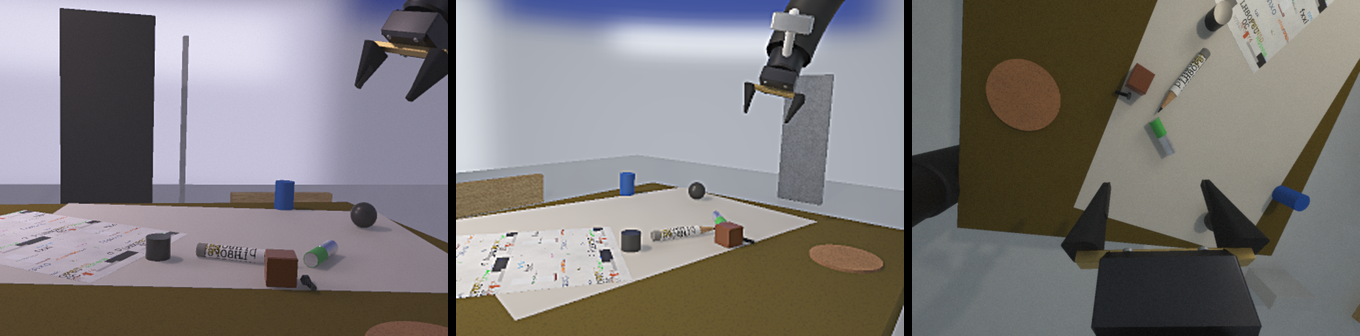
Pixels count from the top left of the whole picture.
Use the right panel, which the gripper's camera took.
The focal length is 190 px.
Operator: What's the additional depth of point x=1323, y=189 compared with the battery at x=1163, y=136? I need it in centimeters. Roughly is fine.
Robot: 98
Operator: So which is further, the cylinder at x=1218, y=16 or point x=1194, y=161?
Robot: point x=1194, y=161
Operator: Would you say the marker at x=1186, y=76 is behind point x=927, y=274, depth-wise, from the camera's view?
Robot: no
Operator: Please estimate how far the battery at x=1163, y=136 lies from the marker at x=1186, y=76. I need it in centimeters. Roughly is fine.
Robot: 10
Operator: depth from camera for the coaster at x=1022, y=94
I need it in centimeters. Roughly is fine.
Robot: 27
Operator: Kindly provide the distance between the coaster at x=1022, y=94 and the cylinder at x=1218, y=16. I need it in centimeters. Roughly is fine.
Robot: 30
